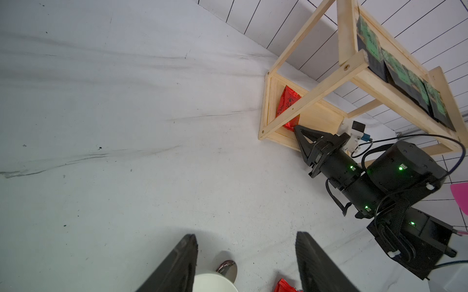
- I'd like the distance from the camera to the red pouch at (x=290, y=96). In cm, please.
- 39.5 centimeters
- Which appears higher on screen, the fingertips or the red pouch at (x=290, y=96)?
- the red pouch at (x=290, y=96)
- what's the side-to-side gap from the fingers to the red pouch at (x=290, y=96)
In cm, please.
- 11.7 centimeters right
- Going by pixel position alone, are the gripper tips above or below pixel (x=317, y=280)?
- above
